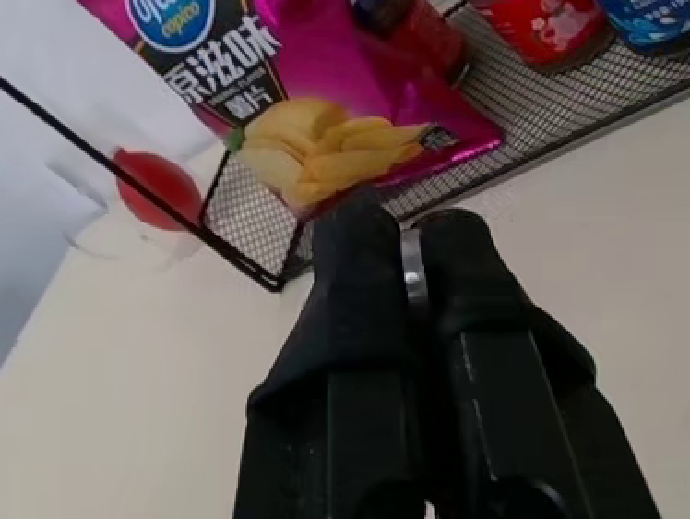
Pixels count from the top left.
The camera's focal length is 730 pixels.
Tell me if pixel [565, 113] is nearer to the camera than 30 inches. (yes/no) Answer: yes
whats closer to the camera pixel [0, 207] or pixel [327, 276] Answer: pixel [327, 276]
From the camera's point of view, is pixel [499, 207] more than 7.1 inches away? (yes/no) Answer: yes
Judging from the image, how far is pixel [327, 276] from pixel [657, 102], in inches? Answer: 10.2 inches
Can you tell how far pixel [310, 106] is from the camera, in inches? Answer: 13.1 inches
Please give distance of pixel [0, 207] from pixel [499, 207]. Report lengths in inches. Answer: 30.7 inches
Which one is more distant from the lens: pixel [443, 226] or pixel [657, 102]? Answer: pixel [657, 102]
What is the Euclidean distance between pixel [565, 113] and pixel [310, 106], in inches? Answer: 4.6 inches
